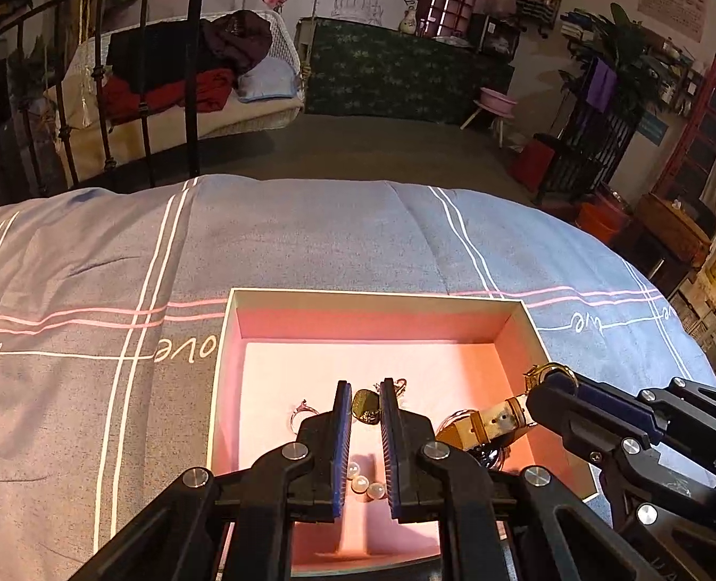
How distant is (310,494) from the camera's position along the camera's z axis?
6.6 cm

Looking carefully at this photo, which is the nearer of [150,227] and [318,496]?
[318,496]

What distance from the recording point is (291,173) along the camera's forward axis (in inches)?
57.07

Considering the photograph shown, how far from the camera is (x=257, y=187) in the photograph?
1.190 ft

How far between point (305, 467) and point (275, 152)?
175.5 centimetres

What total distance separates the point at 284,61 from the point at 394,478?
1.661 metres

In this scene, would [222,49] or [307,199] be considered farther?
[222,49]

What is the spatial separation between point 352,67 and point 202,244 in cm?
225.9

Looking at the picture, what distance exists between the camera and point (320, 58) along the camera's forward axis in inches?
71.08

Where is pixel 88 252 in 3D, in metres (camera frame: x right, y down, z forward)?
(-0.282, -0.044, 0.253)

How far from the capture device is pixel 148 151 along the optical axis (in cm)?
65.8

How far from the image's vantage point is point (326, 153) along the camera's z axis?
5.475ft

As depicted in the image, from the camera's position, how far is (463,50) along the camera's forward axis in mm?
2080

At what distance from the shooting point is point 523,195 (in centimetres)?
176.9

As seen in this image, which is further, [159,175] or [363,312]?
[159,175]

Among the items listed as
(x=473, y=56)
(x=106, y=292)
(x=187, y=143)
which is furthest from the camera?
(x=473, y=56)

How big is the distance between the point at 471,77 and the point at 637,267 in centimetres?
202.9

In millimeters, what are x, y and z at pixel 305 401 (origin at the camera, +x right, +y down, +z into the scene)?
(-32, 67, 189)

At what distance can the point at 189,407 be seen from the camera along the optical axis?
17.7cm

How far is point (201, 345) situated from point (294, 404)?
8.1 cm

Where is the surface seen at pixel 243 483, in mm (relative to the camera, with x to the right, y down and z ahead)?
(-30, 49, 70)

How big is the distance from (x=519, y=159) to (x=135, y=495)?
2.316 metres

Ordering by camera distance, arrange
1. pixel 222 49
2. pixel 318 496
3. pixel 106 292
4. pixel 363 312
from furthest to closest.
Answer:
pixel 222 49 > pixel 106 292 > pixel 363 312 > pixel 318 496
